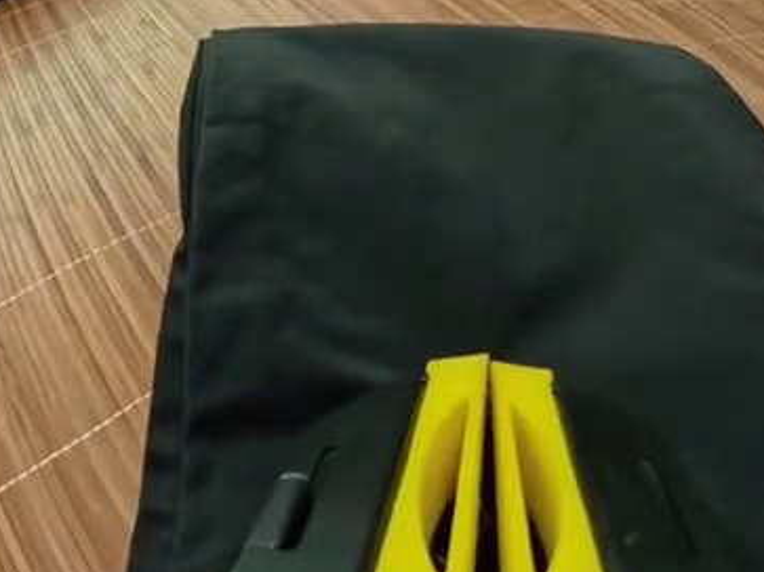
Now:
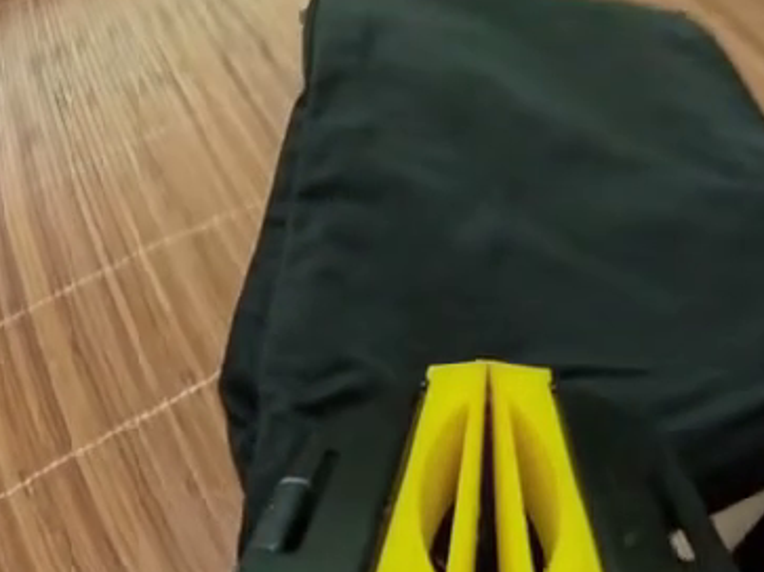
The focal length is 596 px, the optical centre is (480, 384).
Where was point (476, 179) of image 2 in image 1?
[444, 328]
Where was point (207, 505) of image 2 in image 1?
out of view
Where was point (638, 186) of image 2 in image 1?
[672, 297]
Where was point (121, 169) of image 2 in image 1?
out of view
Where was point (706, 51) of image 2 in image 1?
[711, 88]
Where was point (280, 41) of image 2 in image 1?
[167, 138]
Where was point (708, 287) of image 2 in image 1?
out of view
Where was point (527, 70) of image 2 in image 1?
[495, 145]
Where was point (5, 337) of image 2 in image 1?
out of view
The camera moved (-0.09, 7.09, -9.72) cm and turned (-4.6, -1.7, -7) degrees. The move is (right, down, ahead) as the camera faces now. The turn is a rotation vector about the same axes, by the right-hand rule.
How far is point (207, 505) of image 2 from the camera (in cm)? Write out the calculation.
Match in image 1: out of view, so can't triangulate
Estimated depth: about 23.8 cm
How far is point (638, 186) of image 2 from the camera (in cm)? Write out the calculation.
Match in image 1: (672, 297)
Lens distortion: too large to triangulate
Estimated depth: about 32.9 cm
